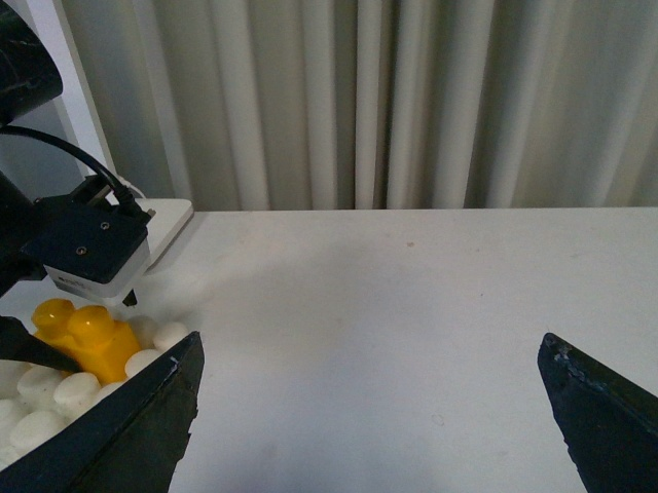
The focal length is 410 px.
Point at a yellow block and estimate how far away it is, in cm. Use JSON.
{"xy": [99, 341], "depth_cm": 25.6}
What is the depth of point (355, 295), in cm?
39.7
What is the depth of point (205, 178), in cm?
59.2
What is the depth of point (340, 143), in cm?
54.8
